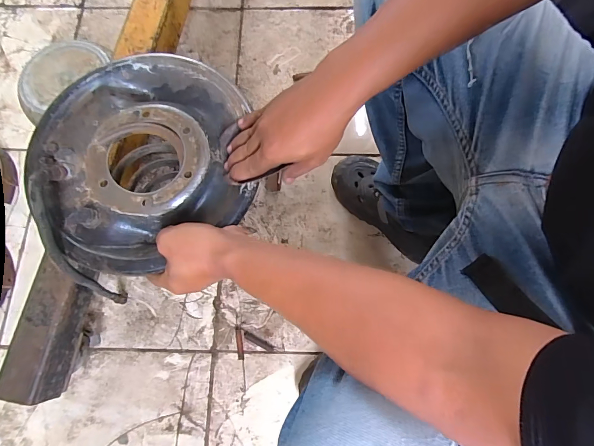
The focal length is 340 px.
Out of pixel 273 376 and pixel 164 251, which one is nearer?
pixel 164 251

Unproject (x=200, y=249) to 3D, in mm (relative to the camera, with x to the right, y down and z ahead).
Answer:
(-93, 26, 321)

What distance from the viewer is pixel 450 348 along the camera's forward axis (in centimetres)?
19.8

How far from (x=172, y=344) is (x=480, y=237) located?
21.40 inches

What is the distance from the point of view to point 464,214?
1.166ft

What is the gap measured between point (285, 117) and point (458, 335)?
0.219m

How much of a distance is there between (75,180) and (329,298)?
33.2cm

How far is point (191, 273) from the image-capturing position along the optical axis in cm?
33.2

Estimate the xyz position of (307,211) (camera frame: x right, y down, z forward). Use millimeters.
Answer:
(22, -23, 689)

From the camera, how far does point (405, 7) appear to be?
25.9cm

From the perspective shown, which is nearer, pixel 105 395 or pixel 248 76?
pixel 105 395

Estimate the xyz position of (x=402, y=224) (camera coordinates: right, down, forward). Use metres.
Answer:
(0.173, 0.002, 0.552)

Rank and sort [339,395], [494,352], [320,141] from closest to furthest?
[494,352], [339,395], [320,141]

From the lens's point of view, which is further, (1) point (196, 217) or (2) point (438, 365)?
(1) point (196, 217)

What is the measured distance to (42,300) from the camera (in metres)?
0.480

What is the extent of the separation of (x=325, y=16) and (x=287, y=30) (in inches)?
4.02

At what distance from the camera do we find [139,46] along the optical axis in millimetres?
600

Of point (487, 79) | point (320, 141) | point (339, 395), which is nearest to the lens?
point (339, 395)

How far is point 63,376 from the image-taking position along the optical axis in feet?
1.607

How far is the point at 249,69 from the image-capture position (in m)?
0.792

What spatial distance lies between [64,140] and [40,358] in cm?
29.8

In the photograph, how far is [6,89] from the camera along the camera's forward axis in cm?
75.3

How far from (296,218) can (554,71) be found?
1.503 ft
